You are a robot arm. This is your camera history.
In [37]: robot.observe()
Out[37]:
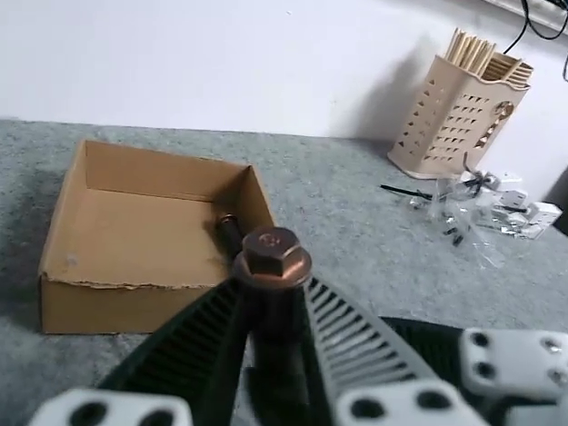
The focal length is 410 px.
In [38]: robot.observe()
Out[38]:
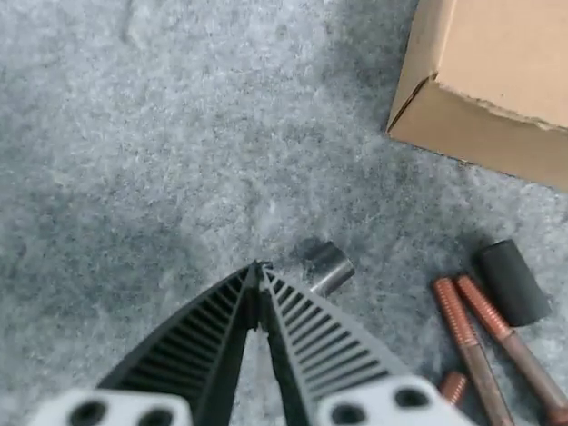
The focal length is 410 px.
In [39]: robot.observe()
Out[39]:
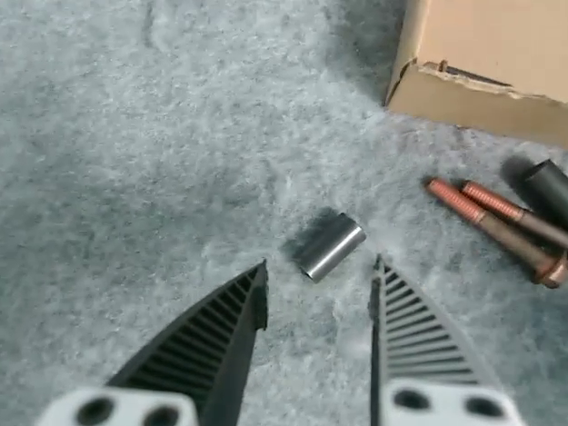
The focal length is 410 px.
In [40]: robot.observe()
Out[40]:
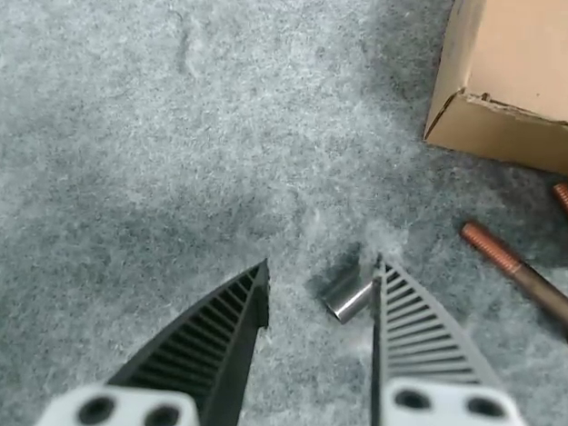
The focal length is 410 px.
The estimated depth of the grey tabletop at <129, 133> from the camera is 215 mm.
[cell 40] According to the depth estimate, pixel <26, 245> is 203 mm from the camera.
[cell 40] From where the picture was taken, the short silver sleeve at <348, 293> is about 184 mm away.
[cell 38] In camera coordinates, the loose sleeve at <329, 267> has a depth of 160 mm.
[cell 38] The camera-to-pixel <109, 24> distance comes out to 195 mm.
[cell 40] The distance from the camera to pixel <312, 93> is 215 mm.
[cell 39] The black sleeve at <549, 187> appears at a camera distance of 193 mm.
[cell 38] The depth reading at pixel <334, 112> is 188 mm.
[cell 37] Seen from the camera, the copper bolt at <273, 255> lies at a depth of 112 mm.
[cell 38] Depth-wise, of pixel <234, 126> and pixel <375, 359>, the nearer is pixel <375, 359>.
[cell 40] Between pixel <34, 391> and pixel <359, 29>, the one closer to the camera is pixel <34, 391>.
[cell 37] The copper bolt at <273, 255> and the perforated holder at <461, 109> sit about 550 mm from each other.
